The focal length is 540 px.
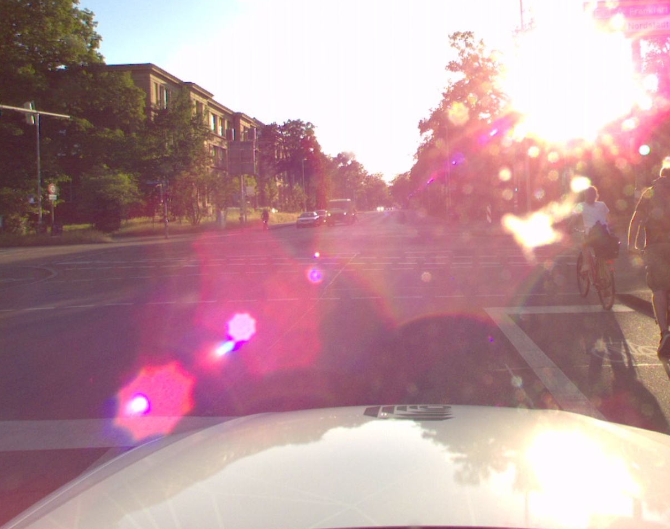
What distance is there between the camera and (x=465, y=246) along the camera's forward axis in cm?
1841

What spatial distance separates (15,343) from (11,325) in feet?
4.62

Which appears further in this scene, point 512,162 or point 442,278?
point 512,162

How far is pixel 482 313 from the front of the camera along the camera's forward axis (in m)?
7.33

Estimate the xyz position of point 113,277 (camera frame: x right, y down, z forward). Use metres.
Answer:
(-5.54, 0.25, 14.60)

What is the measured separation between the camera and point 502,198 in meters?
43.5

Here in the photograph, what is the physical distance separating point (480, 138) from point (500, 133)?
2493 mm

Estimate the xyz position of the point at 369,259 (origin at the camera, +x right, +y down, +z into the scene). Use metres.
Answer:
(1.06, -0.17, 15.62)

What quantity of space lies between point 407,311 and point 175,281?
677cm

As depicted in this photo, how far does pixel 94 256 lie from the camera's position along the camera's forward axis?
72.0 feet

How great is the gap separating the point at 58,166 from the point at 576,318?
4876 centimetres

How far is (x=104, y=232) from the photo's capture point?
39755mm

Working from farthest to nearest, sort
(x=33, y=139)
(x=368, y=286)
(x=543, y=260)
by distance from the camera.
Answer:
(x=33, y=139) > (x=543, y=260) > (x=368, y=286)

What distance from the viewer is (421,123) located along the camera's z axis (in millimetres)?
51756

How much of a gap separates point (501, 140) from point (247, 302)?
36.4 m

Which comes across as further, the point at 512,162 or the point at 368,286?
the point at 512,162

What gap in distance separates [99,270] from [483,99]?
126ft

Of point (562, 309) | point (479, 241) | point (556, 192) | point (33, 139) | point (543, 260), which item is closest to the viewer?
point (562, 309)

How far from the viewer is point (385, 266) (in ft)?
44.3

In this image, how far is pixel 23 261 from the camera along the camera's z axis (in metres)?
21.4

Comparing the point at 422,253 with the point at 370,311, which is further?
the point at 422,253

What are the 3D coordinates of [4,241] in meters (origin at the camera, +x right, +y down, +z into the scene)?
(-18.91, -1.52, 33.82)

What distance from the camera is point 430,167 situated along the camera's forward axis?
169 feet
